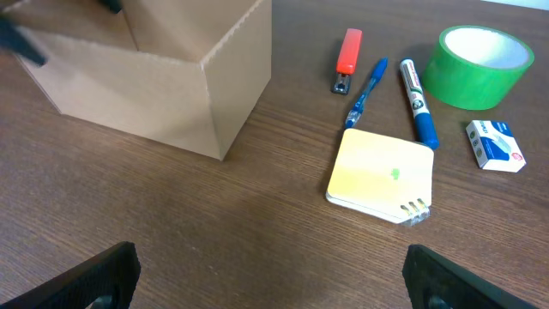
[request] I want to add a text label beside the green tape roll on its side away from the gripper. Should it go to the left or right of the green tape roll?
[reply] right
[request] Seen from the wrist camera, if a straight sideways move brings the gripper against the green tape roll, which side of the green tape roll, right or left, gets touched?
[reply] left
